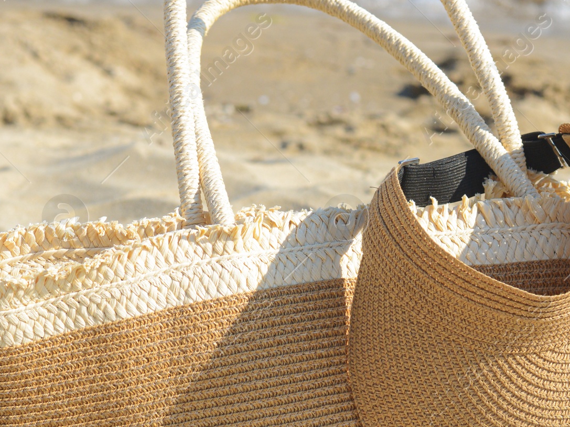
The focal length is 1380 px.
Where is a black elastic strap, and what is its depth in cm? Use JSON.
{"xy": [478, 170], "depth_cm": 88.4}
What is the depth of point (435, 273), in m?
0.74
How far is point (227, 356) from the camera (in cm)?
78.4
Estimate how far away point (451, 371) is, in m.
0.75
